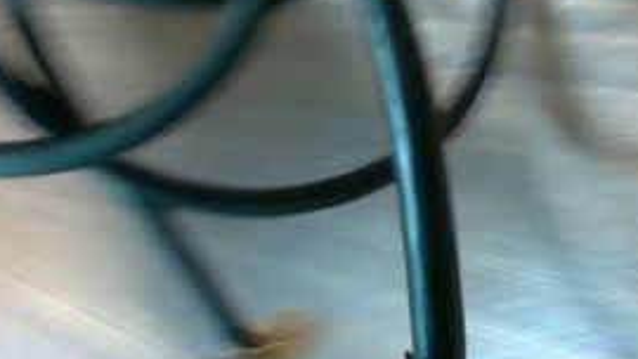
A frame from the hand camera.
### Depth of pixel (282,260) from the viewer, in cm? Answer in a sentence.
I'd estimate 24.1 cm.

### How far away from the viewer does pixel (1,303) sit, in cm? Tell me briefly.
40.7 cm from the camera.

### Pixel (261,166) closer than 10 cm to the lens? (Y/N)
N

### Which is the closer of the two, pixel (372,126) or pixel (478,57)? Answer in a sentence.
That's pixel (478,57).

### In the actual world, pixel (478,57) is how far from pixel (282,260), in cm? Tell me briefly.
About 10.2 cm apart.

